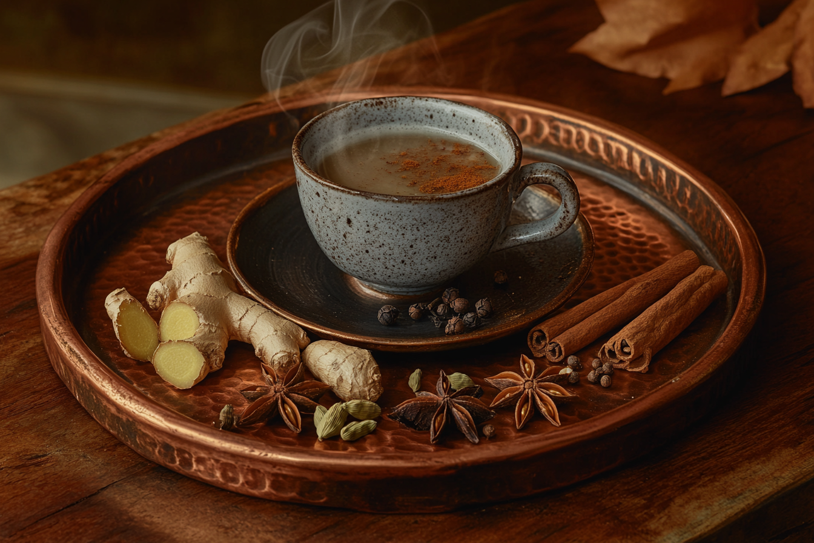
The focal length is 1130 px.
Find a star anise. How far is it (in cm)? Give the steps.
Location: (444, 410)
Edges: (390, 412), (493, 411)
Size in pixels = √((493 - 390)² + (412 - 411)²) = 103 px
Physical size ≈ 3.8 cm
Depth = focal length × physical size / size in pixels = 1130 × 3.8 / 103 = 41.7 cm
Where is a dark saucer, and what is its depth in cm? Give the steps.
Location: (353, 305)
Edges: (229, 266), (581, 282)
Size in pixels = √((581 - 229)² + (282 - 266)²) = 352 px
Physical size ≈ 15.4 cm
Depth = focal length × physical size / size in pixels = 1130 × 15.4 / 352 = 49.4 cm
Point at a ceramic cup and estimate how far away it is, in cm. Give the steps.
Location: (421, 220)
Edges: (297, 189), (578, 203)
Size in pixels = √((578 - 297)² + (203 - 189)²) = 281 px
Physical size ≈ 11.6 cm
Depth = focal length × physical size / size in pixels = 1130 × 11.6 / 281 = 46.6 cm
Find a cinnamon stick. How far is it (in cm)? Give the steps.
Location: (593, 306)
Edges: (528, 342), (693, 253)
Size in pixels = √((693 - 528)² + (342 - 253)²) = 187 px
Physical size ≈ 7.8 cm
Depth = focal length × physical size / size in pixels = 1130 × 7.8 / 187 = 47.1 cm
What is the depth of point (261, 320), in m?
0.45
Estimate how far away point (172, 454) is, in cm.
40.8
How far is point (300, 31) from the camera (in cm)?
60.1
